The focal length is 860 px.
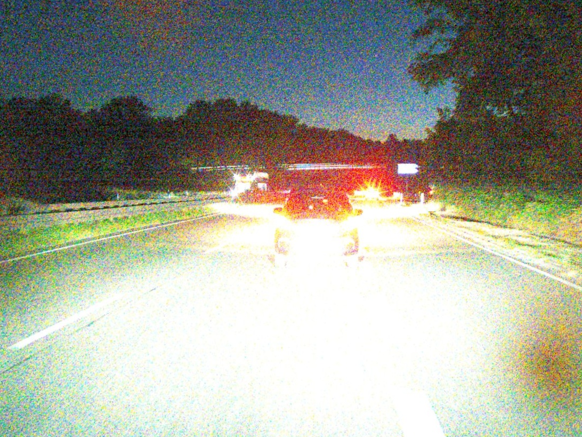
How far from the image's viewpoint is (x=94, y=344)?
866 cm

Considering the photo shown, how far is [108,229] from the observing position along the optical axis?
1060 inches

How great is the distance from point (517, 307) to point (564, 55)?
1638 cm

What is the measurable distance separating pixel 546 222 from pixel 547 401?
22.7 meters

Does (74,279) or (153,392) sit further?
(74,279)

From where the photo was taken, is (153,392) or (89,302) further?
(89,302)

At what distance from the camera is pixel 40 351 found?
819 centimetres

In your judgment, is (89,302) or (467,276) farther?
(467,276)

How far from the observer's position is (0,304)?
1140 cm

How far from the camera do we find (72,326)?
9675 millimetres

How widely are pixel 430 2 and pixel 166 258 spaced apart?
37000 millimetres

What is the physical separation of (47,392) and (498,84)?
32.5m

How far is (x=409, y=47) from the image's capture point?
49.3m

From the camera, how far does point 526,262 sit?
1813 cm

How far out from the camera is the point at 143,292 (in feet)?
42.6

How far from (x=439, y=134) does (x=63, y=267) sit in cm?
4790

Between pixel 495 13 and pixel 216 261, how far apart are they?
19840 mm

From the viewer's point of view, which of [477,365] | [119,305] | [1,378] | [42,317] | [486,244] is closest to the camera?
[1,378]

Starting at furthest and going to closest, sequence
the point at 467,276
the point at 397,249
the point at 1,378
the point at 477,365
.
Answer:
the point at 397,249 > the point at 467,276 > the point at 477,365 > the point at 1,378

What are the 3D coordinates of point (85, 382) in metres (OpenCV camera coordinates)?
(-1.63, 1.24, 6.97)

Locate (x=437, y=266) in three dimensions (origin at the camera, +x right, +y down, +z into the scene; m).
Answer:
(2.96, 0.93, 17.33)

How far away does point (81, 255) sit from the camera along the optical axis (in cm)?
1938

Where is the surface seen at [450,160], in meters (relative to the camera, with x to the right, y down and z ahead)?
(12.01, -4.16, 64.32)
